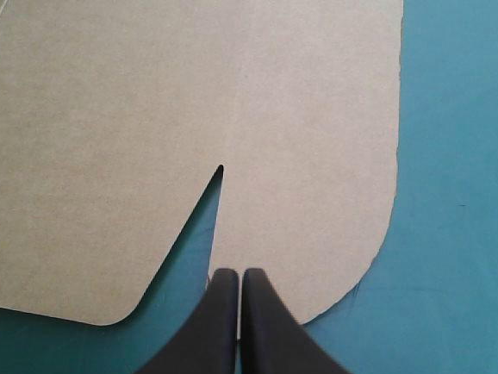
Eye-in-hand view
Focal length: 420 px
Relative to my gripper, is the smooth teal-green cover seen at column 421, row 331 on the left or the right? right
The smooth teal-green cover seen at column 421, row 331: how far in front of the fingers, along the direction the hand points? 6.9 cm
